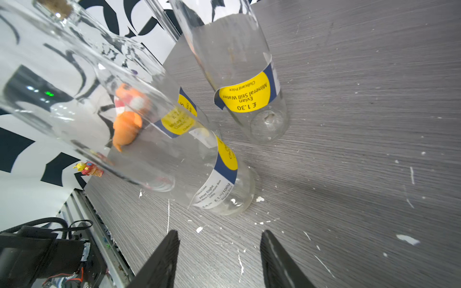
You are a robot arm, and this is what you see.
Measure the sideways offset of the label seen at 212,187 from the jaws. (in centimeters)
left: 1.0
What is the remaining forward travel for the fingers to reach the label seen at 212,187? (in centimeters) Just the number.
5.2
